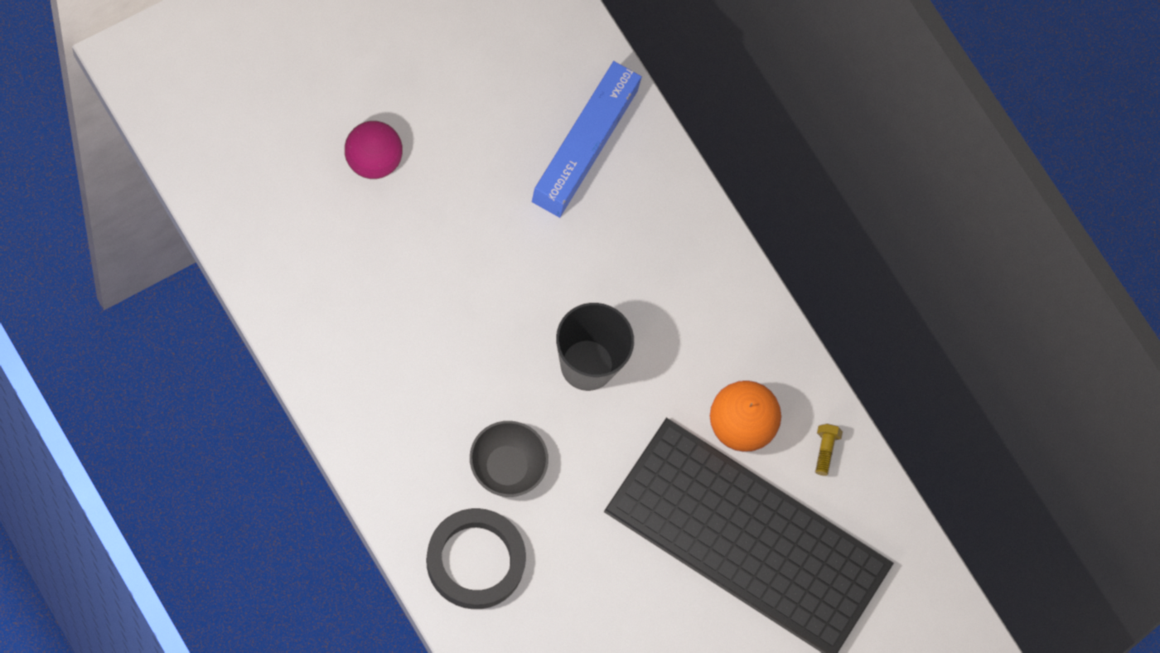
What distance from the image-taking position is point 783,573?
3471mm

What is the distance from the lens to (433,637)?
3429mm

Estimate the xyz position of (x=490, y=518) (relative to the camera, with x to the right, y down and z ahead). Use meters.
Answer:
(-0.098, 0.211, 3.453)

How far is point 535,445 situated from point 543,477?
0.143 feet

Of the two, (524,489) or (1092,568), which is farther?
(1092,568)

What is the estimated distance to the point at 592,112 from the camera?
3595 mm

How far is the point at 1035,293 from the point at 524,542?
0.628 meters

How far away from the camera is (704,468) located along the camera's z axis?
137.97 inches

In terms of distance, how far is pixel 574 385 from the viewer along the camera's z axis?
11.564 feet

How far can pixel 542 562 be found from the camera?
346.7cm

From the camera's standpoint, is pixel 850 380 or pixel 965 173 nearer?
pixel 965 173

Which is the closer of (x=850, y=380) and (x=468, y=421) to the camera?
(x=468, y=421)

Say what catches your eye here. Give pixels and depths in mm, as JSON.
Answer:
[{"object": "bolt", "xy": [826, 447], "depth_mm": 3519}]

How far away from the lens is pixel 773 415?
3.479 meters

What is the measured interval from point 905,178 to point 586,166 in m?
0.380

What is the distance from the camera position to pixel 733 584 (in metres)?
3.465

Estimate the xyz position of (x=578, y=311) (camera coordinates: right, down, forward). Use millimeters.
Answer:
(-1, -16, 3478)

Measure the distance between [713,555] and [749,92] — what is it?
758 millimetres
